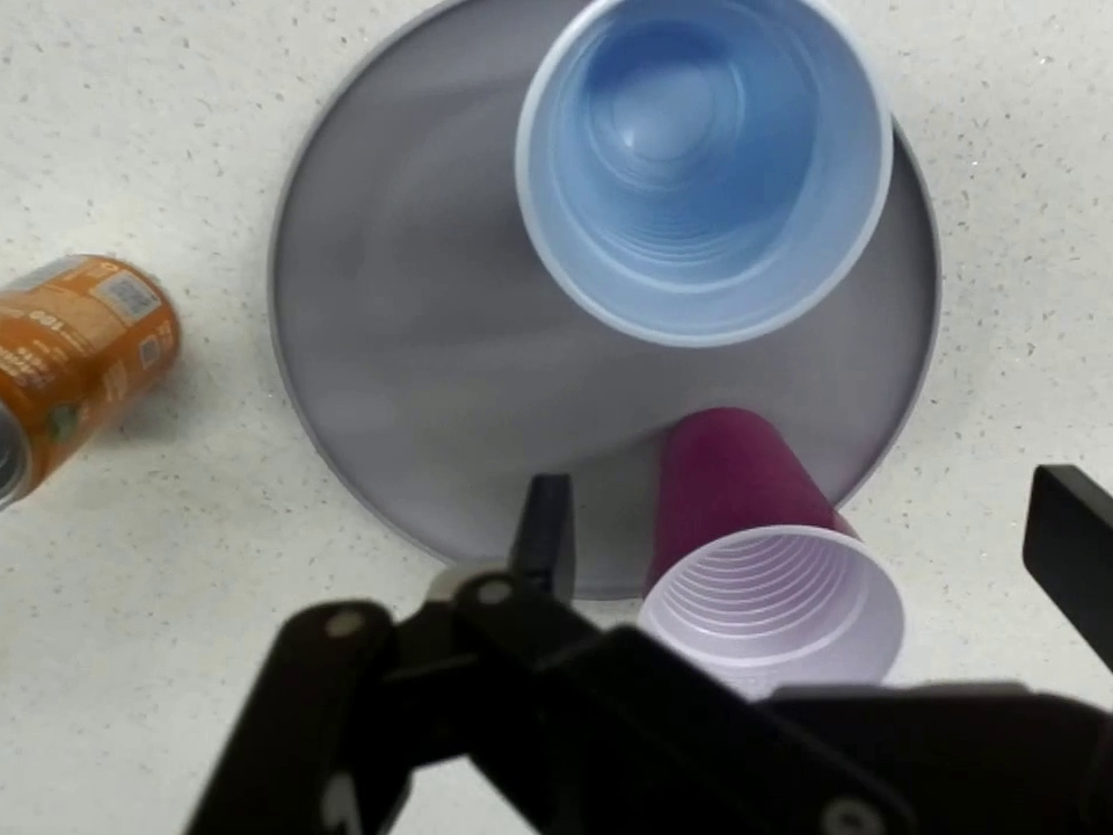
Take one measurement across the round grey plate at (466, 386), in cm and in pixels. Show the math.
Physical span ≈ 26.5 cm
Opposite edges: (288, 184), (891, 440)
Span in the image = √((891 - 288)² + (440 - 184)²) = 655 px
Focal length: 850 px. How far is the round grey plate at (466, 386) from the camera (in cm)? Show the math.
Depth = focal length · physical span / span in the image = 850 · 26.5 / 655 = 34.4 cm
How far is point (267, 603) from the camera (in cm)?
39.9
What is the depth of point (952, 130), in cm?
32.3
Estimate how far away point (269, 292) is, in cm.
32.1
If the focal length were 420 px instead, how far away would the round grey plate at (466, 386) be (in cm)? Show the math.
Depth = focal length · physical span / span in the image = 420 · 26.5 / 655 = 17.0 cm
